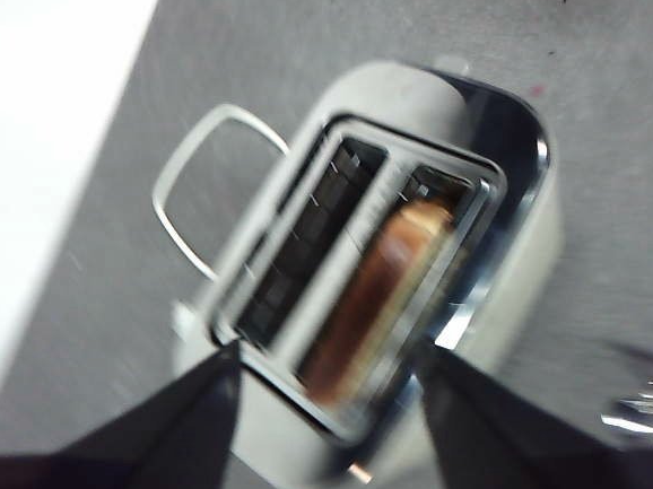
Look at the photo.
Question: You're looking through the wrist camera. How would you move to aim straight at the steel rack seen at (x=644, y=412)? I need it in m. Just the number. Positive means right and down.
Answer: [0.220, 0.164]

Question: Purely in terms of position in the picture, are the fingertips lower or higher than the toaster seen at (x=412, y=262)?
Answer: lower

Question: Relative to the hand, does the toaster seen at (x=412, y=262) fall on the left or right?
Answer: right

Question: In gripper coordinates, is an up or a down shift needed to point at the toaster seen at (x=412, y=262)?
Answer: down

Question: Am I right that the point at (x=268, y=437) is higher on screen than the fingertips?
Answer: no

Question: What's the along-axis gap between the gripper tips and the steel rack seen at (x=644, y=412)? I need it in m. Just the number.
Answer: 0.195

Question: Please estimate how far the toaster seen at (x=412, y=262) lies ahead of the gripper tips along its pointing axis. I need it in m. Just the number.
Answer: 0.133

